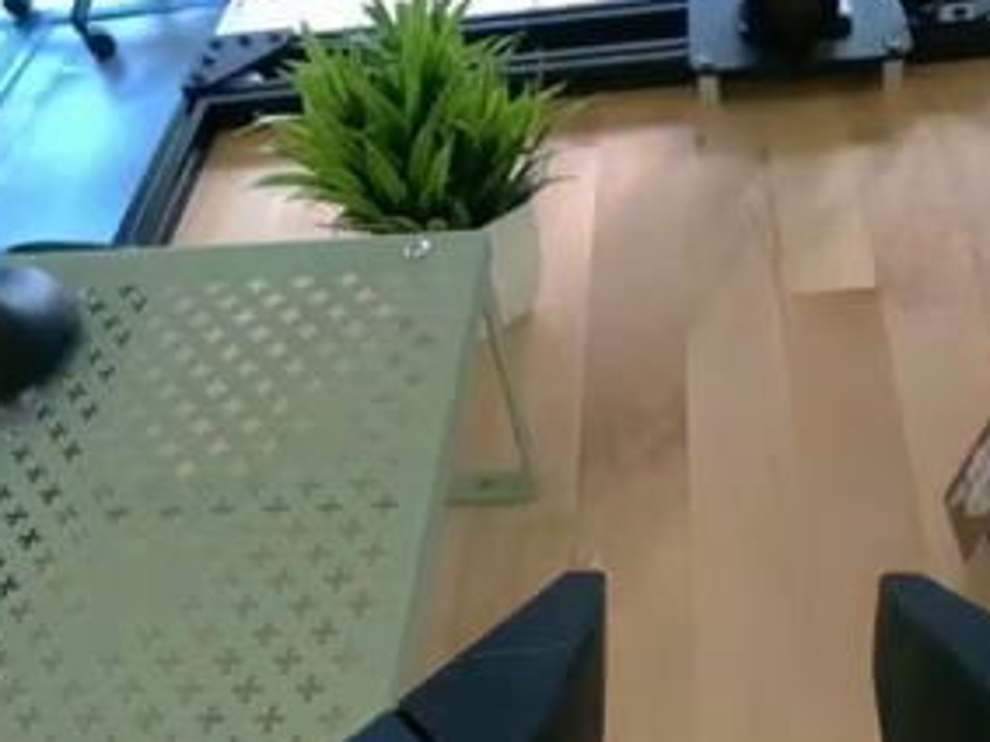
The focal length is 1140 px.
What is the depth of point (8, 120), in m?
2.52
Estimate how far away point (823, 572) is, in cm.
44.7
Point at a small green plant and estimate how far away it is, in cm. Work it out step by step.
Position in the image: (418, 134)
Endpoints: (334, 201), (495, 40)
Size in the image = sqrt((495 - 334)^2 + (201 - 40)^2) = 228 px
Physical size ≈ 9.6 cm
Distance = focal length * physical size / size in the image = 1140 * 9.6 / 228 = 48.0 cm
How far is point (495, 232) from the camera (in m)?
0.51
